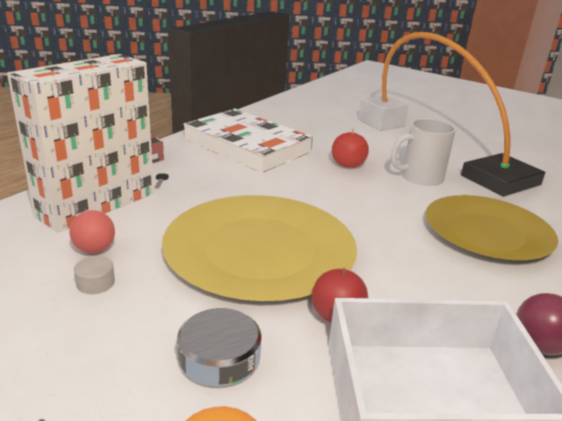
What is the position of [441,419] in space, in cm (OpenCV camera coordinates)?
(12.7, 16.6, 42.4)

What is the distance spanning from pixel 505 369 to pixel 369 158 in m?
0.564

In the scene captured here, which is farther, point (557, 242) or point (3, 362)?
point (557, 242)

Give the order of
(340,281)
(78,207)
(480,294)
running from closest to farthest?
(340,281) → (480,294) → (78,207)

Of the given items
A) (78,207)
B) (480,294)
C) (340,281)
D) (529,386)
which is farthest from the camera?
(78,207)

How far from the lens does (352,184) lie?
0.936m

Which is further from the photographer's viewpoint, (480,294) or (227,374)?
(480,294)

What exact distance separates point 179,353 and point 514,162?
2.452ft

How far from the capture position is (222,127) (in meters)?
1.049

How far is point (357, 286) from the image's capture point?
0.587 metres

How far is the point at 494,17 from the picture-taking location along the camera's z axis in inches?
93.40

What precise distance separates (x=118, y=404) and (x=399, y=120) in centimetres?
90.3

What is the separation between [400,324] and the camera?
56.5 cm

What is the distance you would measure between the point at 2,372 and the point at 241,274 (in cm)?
28.1

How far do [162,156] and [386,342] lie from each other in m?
0.568

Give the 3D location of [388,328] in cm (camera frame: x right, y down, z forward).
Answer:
(11.4, 12.6, 56.7)

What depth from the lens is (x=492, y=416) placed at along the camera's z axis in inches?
16.90

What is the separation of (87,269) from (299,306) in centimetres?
25.5

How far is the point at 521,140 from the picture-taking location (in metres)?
1.186

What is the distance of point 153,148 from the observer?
0.949 m

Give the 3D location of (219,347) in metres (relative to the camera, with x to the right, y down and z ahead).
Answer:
(-0.059, 0.134, 0.518)

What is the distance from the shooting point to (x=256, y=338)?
53.3cm
